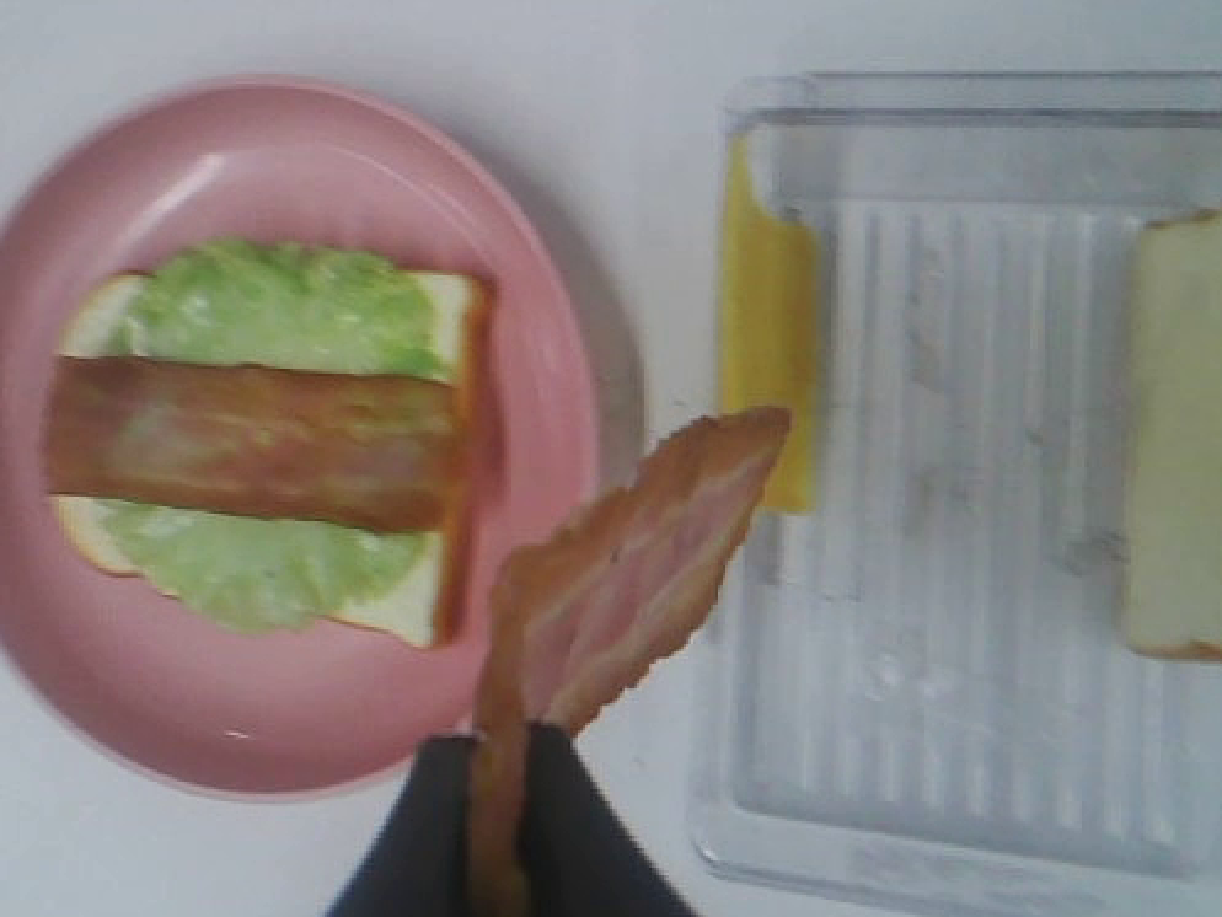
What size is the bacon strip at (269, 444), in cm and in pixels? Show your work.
Real size: about 12.1 cm
Edges: (48, 428), (460, 458)
Size in pixels = sqrt((460 - 48)^2 + (458 - 428)^2) = 413 px
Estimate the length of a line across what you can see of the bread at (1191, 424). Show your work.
Real size: about 10.8 cm
Edges: (1191, 220), (1191, 657)
Size in pixels = 657 - 220 = 437 px
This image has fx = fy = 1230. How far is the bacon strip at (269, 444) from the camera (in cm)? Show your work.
Depth = focal length * real size / size in pixels = 1230 * 12.1 / 413 = 36.0 cm
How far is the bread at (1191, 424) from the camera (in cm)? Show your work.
Depth = focal length * real size / size in pixels = 1230 * 10.8 / 437 = 30.4 cm
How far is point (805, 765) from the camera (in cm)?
33.9
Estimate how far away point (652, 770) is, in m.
0.355
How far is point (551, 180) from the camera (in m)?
0.366
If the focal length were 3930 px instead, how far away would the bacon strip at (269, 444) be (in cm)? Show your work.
Depth = focal length * real size / size in pixels = 3930 * 12.1 / 413 = 115.1 cm
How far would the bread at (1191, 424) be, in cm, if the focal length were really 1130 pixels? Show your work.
Depth = focal length * real size / size in pixels = 1130 * 10.8 / 437 = 27.9 cm
